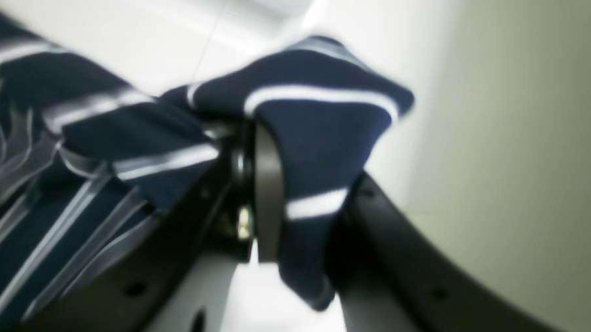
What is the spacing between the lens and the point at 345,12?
1.585 ft

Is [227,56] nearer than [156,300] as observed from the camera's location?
No

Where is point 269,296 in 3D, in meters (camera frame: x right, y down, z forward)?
(-0.033, 0.165, 0.456)

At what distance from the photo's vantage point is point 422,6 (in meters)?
0.520

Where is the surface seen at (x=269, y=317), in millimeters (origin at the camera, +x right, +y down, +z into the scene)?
(-33, 192, 456)

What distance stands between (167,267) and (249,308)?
41.8cm

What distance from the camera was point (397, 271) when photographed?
6.2 centimetres

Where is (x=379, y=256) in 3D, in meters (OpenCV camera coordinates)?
(0.015, 0.016, 0.066)

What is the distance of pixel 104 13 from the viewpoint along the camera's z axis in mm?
386

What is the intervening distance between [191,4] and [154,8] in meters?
0.043

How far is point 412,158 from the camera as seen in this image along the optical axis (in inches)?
20.31

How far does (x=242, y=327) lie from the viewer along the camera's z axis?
443 millimetres

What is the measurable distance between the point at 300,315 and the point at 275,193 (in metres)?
0.420

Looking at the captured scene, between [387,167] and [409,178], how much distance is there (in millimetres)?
34

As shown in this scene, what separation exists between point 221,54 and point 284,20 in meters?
0.095

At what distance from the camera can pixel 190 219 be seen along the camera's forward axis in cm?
7.5

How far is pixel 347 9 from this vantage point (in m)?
0.484

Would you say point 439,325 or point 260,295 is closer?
point 439,325

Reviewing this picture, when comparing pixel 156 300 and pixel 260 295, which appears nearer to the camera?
pixel 156 300

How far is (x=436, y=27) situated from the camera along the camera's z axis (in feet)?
1.694
